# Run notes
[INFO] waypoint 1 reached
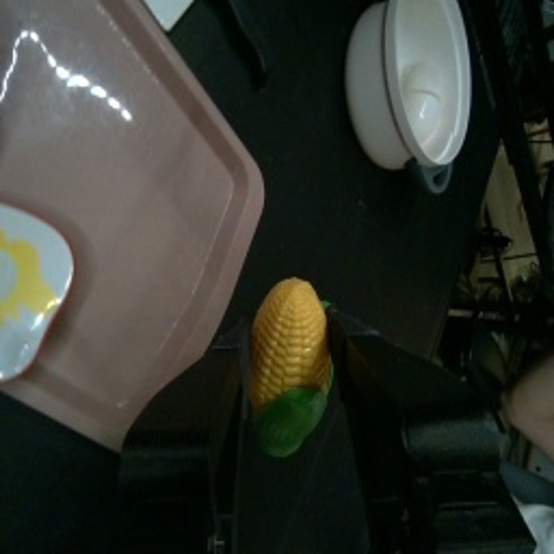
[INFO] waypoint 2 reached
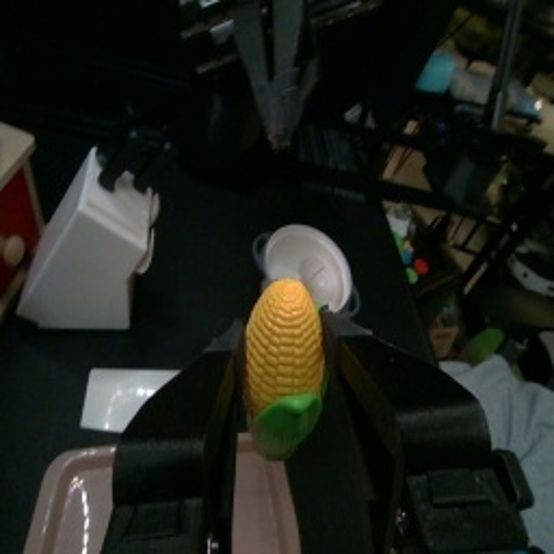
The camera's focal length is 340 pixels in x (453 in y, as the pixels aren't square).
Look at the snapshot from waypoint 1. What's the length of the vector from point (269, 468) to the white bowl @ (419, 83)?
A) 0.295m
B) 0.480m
A) 0.295m
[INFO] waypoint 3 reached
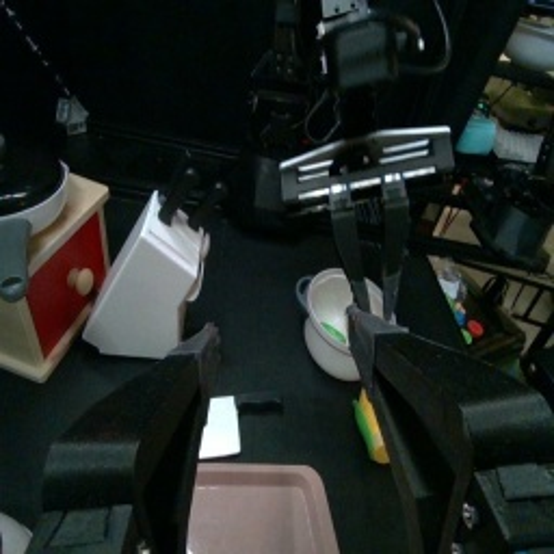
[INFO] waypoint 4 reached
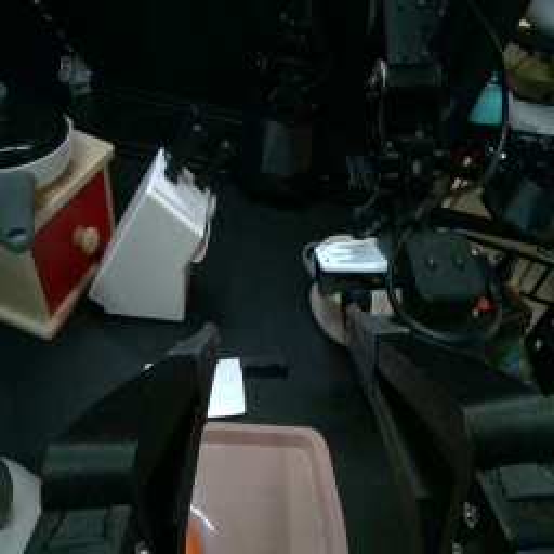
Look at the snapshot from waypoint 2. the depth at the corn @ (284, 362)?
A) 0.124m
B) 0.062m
A) 0.124m
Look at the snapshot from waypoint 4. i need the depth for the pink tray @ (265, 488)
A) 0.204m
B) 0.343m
B) 0.343m
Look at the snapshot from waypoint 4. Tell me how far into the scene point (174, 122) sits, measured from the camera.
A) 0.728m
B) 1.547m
A) 0.728m
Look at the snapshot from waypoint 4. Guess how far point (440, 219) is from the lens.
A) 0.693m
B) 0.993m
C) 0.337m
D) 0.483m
A) 0.693m
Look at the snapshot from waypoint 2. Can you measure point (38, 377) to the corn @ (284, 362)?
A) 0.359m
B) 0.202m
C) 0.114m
A) 0.359m
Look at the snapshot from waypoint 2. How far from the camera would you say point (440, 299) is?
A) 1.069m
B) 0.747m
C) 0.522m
A) 1.069m
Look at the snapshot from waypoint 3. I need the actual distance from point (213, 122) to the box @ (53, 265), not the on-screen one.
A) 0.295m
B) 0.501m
B) 0.501m
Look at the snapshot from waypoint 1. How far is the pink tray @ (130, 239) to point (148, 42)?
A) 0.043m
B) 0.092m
B) 0.092m
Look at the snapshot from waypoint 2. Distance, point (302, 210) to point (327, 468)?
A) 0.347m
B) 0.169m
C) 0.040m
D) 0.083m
A) 0.347m
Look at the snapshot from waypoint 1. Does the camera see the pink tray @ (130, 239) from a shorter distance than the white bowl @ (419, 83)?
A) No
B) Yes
B) Yes
